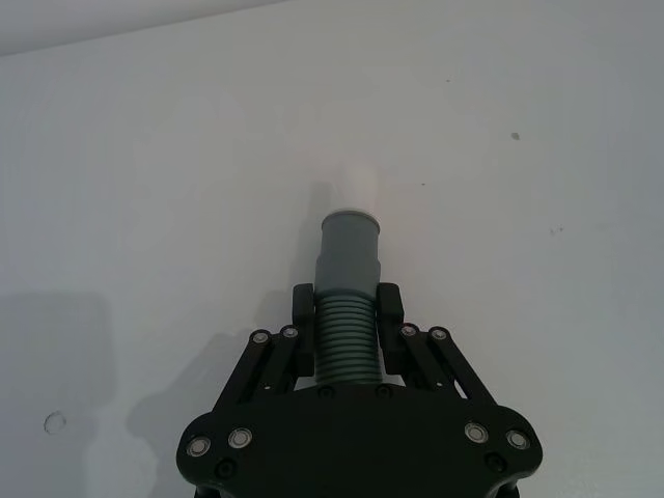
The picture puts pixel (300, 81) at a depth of 25 cm.
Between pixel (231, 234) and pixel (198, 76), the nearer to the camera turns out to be pixel (231, 234).
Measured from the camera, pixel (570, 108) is 27 cm away.
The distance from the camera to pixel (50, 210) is 20 cm.
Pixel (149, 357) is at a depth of 17 cm.
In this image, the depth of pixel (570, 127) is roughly 26 cm.
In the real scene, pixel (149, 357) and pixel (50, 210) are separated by 9 cm, point to point.
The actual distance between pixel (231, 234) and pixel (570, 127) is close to 22 cm.
